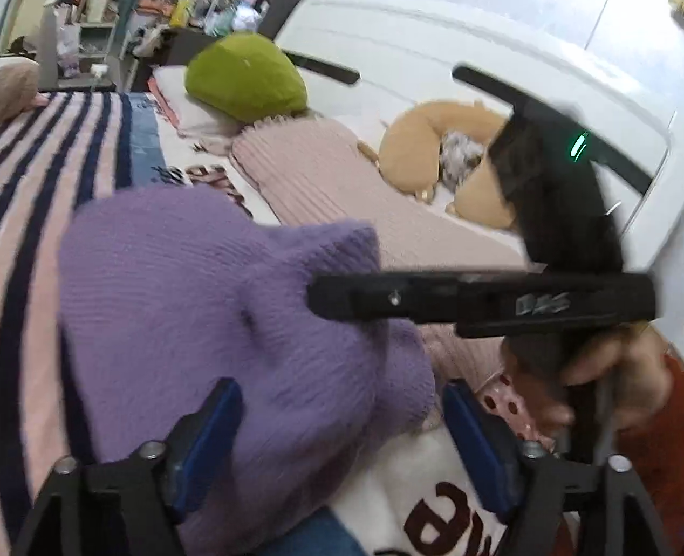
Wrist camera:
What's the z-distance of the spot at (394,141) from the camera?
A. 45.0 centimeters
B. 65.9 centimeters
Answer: B. 65.9 centimeters
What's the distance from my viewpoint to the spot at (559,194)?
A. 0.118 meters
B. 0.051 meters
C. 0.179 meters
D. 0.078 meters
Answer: A. 0.118 meters
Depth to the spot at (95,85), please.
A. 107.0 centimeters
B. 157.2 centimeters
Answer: A. 107.0 centimeters
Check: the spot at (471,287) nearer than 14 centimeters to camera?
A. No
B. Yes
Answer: B. Yes
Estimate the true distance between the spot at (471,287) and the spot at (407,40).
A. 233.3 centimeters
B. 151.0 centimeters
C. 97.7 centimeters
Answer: C. 97.7 centimeters
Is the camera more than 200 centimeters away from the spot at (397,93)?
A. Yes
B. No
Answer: B. No
